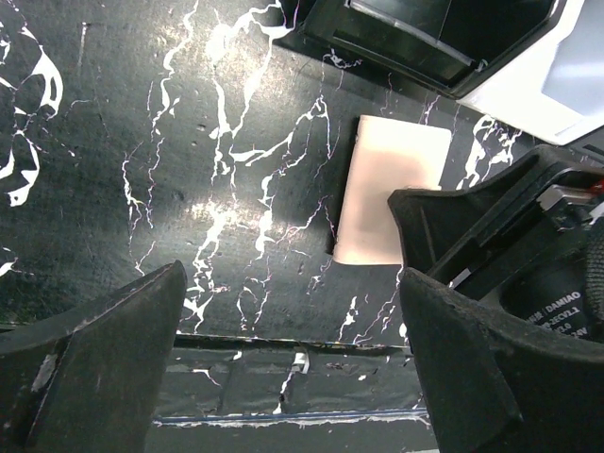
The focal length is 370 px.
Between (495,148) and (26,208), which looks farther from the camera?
(495,148)

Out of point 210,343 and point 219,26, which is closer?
point 219,26

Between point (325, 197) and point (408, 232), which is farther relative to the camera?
point (325, 197)

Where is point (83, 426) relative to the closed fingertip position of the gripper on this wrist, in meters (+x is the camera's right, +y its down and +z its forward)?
(-0.044, 0.024, -0.070)

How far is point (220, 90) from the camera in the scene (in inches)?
8.39

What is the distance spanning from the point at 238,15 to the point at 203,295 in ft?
0.568

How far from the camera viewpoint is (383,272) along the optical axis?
0.306 m

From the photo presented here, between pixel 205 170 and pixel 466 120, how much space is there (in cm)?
20.6

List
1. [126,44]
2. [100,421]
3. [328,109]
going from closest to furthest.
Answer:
1. [100,421]
2. [126,44]
3. [328,109]

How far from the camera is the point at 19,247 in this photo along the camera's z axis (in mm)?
199

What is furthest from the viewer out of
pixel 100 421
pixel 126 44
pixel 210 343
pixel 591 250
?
pixel 210 343

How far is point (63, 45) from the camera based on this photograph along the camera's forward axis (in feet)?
0.587

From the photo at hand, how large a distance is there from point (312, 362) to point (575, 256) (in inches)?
8.36

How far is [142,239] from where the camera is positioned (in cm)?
22.3

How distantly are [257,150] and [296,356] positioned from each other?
0.557 feet

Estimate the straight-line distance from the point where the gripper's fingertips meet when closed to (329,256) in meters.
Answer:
0.134

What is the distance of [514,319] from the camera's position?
9.4cm

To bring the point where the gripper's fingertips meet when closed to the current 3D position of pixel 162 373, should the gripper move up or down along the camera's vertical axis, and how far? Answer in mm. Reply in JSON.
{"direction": "down", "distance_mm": 31}

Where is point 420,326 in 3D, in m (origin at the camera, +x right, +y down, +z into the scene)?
(0.042, 0.033, 0.124)

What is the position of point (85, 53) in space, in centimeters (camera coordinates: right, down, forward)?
(-10.5, -8.8, 18.3)

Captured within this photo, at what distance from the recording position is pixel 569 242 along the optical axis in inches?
5.80

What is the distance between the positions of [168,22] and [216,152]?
2.85 inches

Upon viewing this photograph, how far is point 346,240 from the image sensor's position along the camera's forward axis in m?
0.265

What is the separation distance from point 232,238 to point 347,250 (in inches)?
3.25

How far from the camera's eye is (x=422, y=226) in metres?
0.226

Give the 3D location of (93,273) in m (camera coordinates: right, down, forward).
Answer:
(-0.120, 0.026, 0.218)

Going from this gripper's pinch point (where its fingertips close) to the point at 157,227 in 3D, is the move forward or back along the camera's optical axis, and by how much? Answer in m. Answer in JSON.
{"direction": "forward", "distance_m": 0.075}
